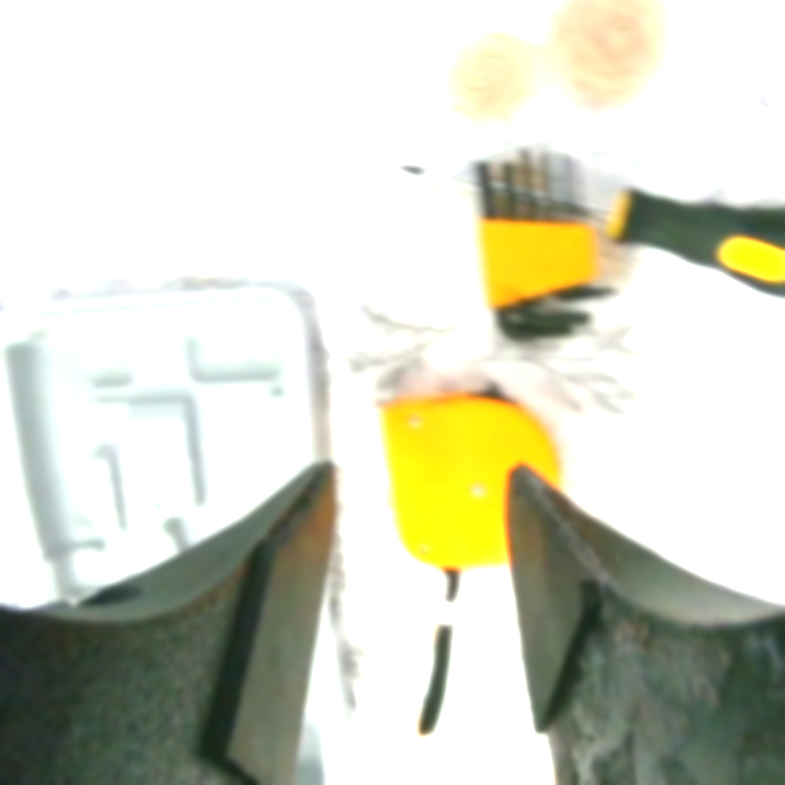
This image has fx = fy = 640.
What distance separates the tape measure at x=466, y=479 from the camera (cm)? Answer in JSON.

{"estimate_cm": 21.3}

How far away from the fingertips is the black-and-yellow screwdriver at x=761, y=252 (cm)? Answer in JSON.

{"estimate_cm": 12.3}

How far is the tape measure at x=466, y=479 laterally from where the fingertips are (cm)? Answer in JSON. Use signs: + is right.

{"right_cm": 1.6}

